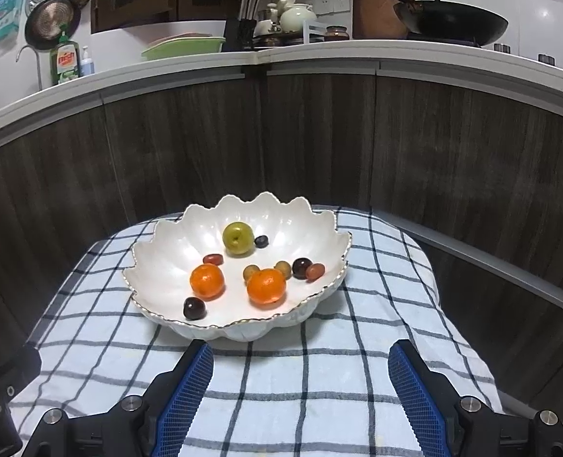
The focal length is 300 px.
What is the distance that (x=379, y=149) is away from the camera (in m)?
0.612

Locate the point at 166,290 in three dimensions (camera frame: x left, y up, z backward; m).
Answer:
(0.154, -0.079, -0.370)

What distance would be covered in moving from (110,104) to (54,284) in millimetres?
444

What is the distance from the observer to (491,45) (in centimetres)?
55.0

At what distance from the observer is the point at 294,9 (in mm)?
1012

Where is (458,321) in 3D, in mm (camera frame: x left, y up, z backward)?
(-416, -212, -590)

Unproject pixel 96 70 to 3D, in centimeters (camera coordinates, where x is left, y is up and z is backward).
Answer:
(71.1, 62.6, -86.8)

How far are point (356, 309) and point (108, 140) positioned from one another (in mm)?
624

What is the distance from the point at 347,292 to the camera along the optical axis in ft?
1.210

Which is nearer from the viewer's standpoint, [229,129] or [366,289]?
[366,289]

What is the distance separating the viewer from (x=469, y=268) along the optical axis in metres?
0.535

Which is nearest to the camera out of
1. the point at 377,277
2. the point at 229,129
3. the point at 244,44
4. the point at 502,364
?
the point at 377,277

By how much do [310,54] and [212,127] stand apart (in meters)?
0.320

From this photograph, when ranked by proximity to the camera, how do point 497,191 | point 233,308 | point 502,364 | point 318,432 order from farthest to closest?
point 502,364 > point 497,191 > point 233,308 > point 318,432

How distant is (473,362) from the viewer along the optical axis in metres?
0.245

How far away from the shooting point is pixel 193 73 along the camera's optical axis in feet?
2.188

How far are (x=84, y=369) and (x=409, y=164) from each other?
655 mm

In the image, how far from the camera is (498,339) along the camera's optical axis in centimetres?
51.3

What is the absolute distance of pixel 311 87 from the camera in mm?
679

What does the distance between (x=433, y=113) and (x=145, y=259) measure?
0.549 meters

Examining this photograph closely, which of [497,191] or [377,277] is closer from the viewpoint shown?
[377,277]

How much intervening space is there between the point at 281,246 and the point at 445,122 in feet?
1.255

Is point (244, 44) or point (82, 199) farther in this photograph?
point (244, 44)
